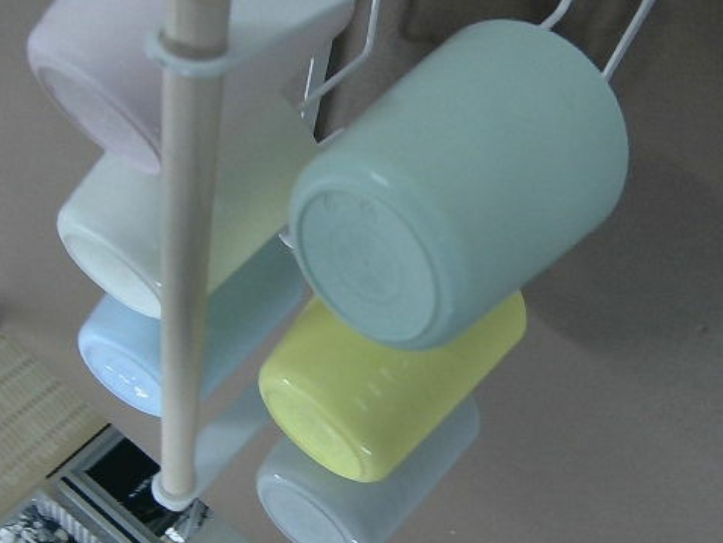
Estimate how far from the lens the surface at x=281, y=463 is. 279 millimeters
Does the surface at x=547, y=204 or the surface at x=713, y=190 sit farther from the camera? The surface at x=713, y=190
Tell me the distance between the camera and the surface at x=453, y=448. 305 millimeters
